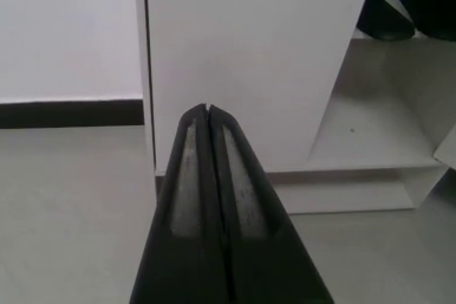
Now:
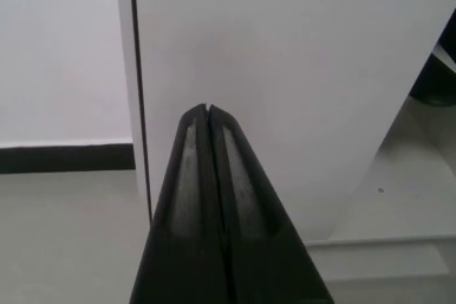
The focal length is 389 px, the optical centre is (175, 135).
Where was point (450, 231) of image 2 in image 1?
[409, 160]
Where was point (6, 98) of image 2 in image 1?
[29, 55]
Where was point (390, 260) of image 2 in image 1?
[362, 194]
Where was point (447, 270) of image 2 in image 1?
[410, 202]
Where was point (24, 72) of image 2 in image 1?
[45, 30]
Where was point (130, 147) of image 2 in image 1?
[140, 103]
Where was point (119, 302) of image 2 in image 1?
[128, 227]
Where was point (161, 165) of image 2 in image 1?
[167, 78]
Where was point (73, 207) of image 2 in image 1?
[86, 154]
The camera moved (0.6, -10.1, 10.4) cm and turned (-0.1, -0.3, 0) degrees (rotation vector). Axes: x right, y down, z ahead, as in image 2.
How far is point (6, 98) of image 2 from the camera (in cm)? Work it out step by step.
In image 1: (29, 55)
Lens distortion: small
Without the rotation = (29, 55) rotated by (0.1, 0.3, 0) degrees = (31, 54)
Disparity in y = 54 - 98 = -44 px
Pixels from centre = 54 - 135 = -81 px
Depth = (focal length * move down - pixels from centre * move ahead) / disparity = (389 * (-10.1) - (-81) * 10.4) / (-44) = (-3928.9 - (-842.4)) / (-44) = -3086.5 / (-44) = 70.1 cm
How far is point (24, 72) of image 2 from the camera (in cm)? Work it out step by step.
In image 1: (45, 30)
Lens distortion: small
Without the rotation = (45, 30) rotated by (0.1, 0.3, 0) degrees = (47, 29)
Disparity in y = 29 - 72 = -43 px
Pixels from centre = 29 - 135 = -106 px
Depth = (focal length * move down - pixels from centre * move ahead) / disparity = (389 * (-10.1) - (-106) * 10.4) / (-43) = (-3928.9 - (-1102.4)) / (-43) = -2826.5 / (-43) = 65.7 cm
